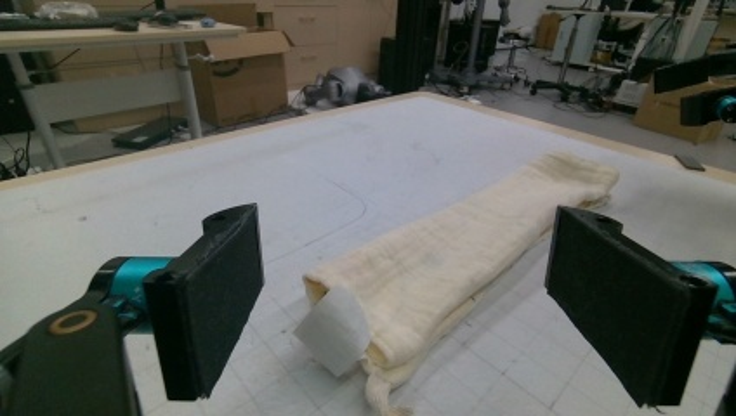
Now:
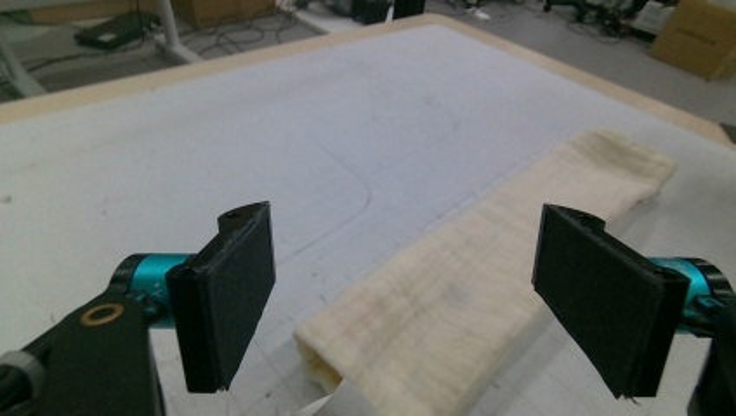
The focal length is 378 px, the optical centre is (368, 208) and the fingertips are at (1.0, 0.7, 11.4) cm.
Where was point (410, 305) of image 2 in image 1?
[395, 266]
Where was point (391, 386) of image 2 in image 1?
[381, 317]
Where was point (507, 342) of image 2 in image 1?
[472, 283]
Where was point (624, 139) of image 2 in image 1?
[574, 157]
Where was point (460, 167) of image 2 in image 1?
[441, 187]
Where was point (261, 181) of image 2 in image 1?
[277, 201]
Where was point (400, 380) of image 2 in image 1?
[387, 314]
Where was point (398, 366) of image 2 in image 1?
[386, 305]
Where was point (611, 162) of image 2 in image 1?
[566, 176]
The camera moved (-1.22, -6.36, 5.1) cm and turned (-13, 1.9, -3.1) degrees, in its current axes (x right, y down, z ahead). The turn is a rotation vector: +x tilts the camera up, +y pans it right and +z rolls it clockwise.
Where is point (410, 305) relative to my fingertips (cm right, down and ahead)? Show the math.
Same point in image 1: (395, 266)
Lens distortion: small
Without the rotation = (395, 266) rotated by (13, -1.9, 3.1) degrees = (381, 181)
Parallax in y = 181 - 305 = -124 px
Pixels from centre = 181 - 208 = -27 px
Depth = (focal length * move down - pixels from centre * move ahead) / parallax = (378 * (-6.36) - (-27) * 5.1) / (-124) = (-2404.08 - (-137.7)) / (-124) = -2266.38 / (-124) = 18.3 cm
Right of the camera = (x - centre x) * depth / focal length = (410 - 368) * 18.3 / 378 = 2.0 cm
Down from the camera = (y - centre y) * depth / focal length = (305 - 208) * 18.3 / 378 = 4.7 cm
Offset = (right, down, depth) - fingertips = (2.0, 4.7, 18.3) - (1.0, 0.7, 11.4) = (1.0, 4.0, 6.9) cm
Would closing now pinch that exact spot? no
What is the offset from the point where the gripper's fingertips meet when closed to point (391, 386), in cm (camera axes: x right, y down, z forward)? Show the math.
Same point in image 1: (381, 317)
Lens distortion: small
Without the rotation = (381, 317) rotated by (13, -1.9, 3.1) degrees = (365, 229)
Parallax in y = 229 - 386 = -157 px
Pixels from centre = 229 - 208 = 21 px
Depth = (focal length * move down - pixels from centre * move ahead) / parallax = (378 * (-6.36) - 21 * 5.1) / (-157) = (-2404.08 - 107.1) / (-157) = -2511.18 / (-157) = 16.0 cm
Right of the camera = (x - centre x) * depth / focal length = (391 - 368) * 16.0 / 378 = 1.0 cm
Down from the camera = (y - centre y) * depth / focal length = (386 - 208) * 16.0 / 378 = 7.5 cm
Offset = (right, down, depth) - fingertips = (1.0, 7.5, 16.0) - (1.0, 0.7, 11.4) = (0.0, 6.8, 4.6) cm
Would closing now pinch that exact spot? no
